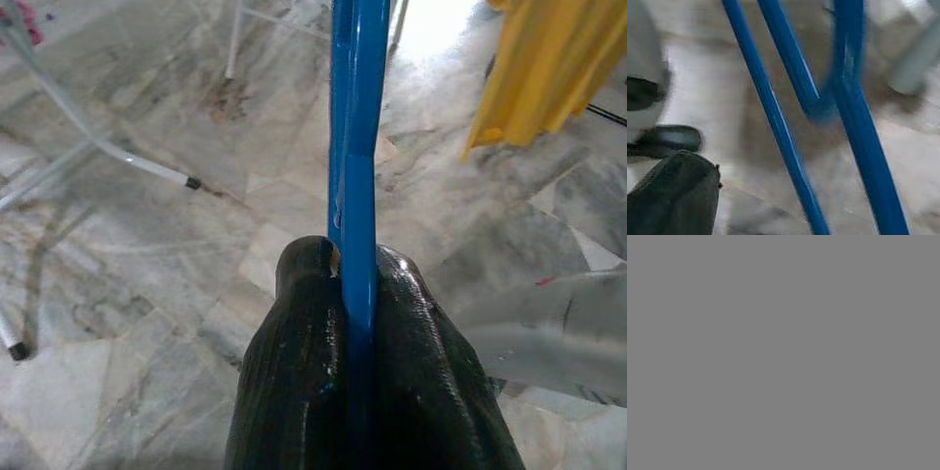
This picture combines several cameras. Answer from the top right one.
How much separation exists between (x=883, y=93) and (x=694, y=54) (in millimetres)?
412

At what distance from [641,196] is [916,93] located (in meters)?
0.926

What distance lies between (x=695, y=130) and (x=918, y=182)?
466 mm

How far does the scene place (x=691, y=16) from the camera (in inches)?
37.56

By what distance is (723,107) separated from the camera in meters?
0.879

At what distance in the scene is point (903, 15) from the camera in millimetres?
1019

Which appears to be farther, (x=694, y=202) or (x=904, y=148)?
(x=904, y=148)

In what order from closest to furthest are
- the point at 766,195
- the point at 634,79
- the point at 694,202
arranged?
1. the point at 694,202
2. the point at 634,79
3. the point at 766,195

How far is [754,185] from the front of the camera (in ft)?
2.677

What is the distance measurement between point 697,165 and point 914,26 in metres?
1.003

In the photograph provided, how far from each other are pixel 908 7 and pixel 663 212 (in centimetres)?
105.1

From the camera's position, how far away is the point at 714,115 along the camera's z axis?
2.851 feet

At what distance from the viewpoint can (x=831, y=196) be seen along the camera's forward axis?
824mm

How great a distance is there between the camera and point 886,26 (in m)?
1.000

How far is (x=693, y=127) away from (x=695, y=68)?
133mm

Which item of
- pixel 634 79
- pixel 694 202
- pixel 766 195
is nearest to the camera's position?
pixel 694 202

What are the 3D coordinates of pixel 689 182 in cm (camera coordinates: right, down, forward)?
(-1.8, 1.3, 8.3)

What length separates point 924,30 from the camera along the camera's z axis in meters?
0.814

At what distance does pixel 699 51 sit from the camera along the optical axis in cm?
92.6

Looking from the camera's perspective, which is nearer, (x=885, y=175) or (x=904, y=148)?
(x=885, y=175)

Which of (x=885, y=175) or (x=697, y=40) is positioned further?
(x=697, y=40)

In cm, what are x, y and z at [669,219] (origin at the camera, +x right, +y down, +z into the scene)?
(-1.9, 1.7, 7.1)

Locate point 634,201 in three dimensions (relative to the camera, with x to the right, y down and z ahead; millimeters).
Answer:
(-25, 14, 73)
